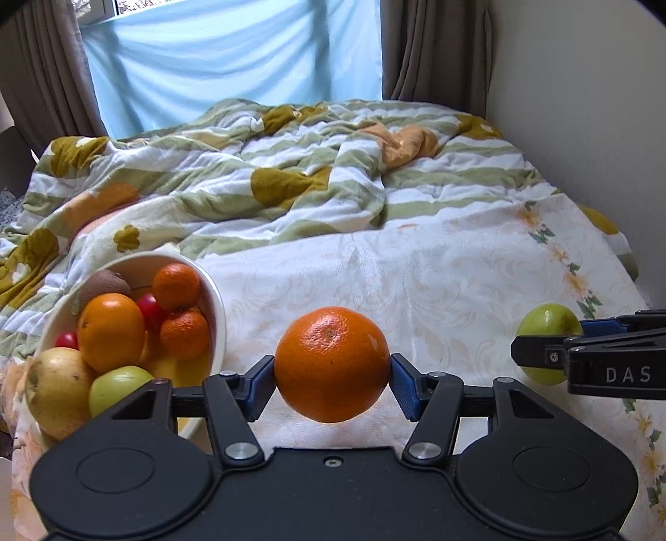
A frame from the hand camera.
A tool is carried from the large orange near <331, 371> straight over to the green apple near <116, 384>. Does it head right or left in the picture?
Left
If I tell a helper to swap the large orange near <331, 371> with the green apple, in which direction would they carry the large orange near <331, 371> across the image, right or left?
Left
